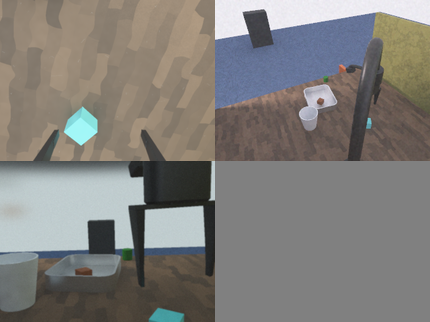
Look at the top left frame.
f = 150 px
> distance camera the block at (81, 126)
Close to 22 cm.
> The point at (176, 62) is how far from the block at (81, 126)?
About 17 cm, straight-line.
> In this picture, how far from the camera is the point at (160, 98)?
25 cm, roughly.
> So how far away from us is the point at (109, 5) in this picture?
Around 21 cm.
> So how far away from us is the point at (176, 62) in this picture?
About 23 cm.
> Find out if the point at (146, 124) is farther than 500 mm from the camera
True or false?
false
